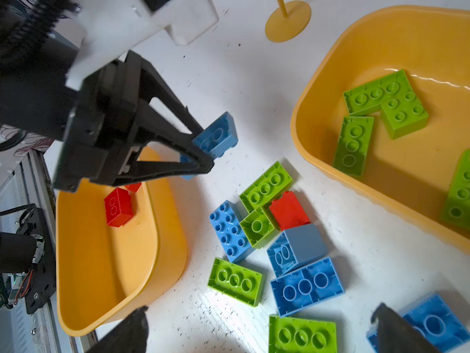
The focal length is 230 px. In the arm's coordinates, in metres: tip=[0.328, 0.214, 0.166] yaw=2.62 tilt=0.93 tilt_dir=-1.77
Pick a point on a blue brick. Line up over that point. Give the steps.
Blue brick: at (310, 284)
Going straight down, the gripper lands at: (320, 303)
Offset right in the image ≈ -0.007 m
Offset up in the image ≈ 0.016 m
Image right, in the arm's axes = (cos(yaw), sin(yaw)) = (cos(2.62), sin(2.62)) = (-0.867, 0.498)
Image up, in the arm's axes = (-sin(yaw), cos(yaw)) = (-0.498, -0.867)
Move = offset right × image right + offset up × image up = -0.007 × (-0.867, 0.498) + 0.016 × (-0.498, -0.867) = (-0.002, -0.017) m
Target = tip + move = (0.328, 0.214) + (-0.002, -0.017) = (0.326, 0.197) m
Length of the move = √((-0.002)² + (-0.017)²) = 0.017 m
Lined up before the move (within 0.02 m)? 0.017 < 0.02, so yes
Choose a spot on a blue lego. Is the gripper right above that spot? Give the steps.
Blue lego: at (299, 247)
Going straight down, the gripper lands at: (320, 303)
Offset right in the image ≈ -0.011 m
Offset up in the image ≈ 0.045 m
Image right, in the arm's axes = (cos(yaw), sin(yaw)) = (cos(2.62), sin(2.62)) = (-0.867, 0.498)
Image up, in the arm's axes = (-sin(yaw), cos(yaw)) = (-0.498, -0.867)
Move = offset right × image right + offset up × image up = -0.011 × (-0.867, 0.498) + 0.045 × (-0.498, -0.867) = (-0.013, -0.044) m
Target = tip + move = (0.328, 0.214) + (-0.013, -0.044) = (0.315, 0.170) m
Length of the move = √((-0.013)² + (-0.044)²) = 0.046 m
Lined up (within 0.02 m)? 0.046 ≥ 0.02, so no
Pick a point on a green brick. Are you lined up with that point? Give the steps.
Green brick: at (303, 340)
Going straight down, the gripper lands at: (320, 303)
Offset right in the image ≈ -0.020 m
Offset up in the image ≈ -0.029 m
Image right, in the arm's axes = (cos(yaw), sin(yaw)) = (cos(2.62), sin(2.62)) = (-0.867, 0.498)
Image up, in the arm's axes = (-sin(yaw), cos(yaw)) = (-0.498, -0.867)
Move = offset right × image right + offset up × image up = -0.020 × (-0.867, 0.498) + (-0.029) × (-0.498, -0.867) = (0.032, 0.015) m
Target = tip + move = (0.328, 0.214) + (0.032, 0.015) = (0.360, 0.229) m
Length of the move = √(0.032² + 0.015²) = 0.035 m
Lined up (within 0.02 m)? 0.035 ≥ 0.02, so no
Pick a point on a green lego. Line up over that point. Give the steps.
Green lego: at (233, 280)
Going straight down, the gripper lands at: (320, 303)
Offset right in the image ≈ -0.095 m
Offset up in the image ≈ 0.021 m
Image right, in the arm's axes = (cos(yaw), sin(yaw)) = (cos(2.62), sin(2.62)) = (-0.867, 0.498)
Image up, in the arm's axes = (-sin(yaw), cos(yaw)) = (-0.498, -0.867)
Move = offset right × image right + offset up × image up = -0.095 × (-0.867, 0.498) + 0.021 × (-0.498, -0.867) = (0.072, -0.066) m
Target = tip + move = (0.328, 0.214) + (0.072, -0.066) = (0.400, 0.148) m
Length of the move = √(0.072² + (-0.066)²) = 0.098 m
Lined up before the move (within 0.02 m)? 0.098 ≥ 0.02, so no
